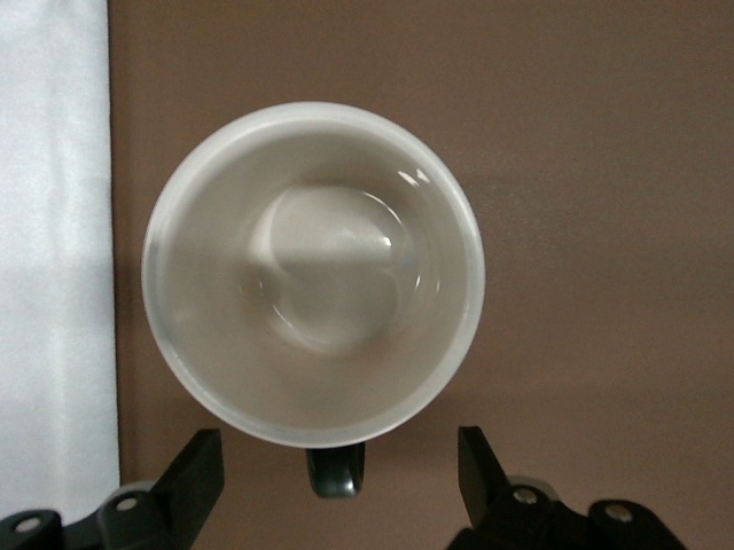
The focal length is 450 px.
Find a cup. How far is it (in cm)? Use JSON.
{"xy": [314, 258], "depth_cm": 20.2}
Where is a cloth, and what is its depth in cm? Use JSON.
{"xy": [60, 464], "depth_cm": 21.7}
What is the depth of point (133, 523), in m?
0.098
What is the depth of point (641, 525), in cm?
9.4
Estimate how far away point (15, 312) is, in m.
0.212
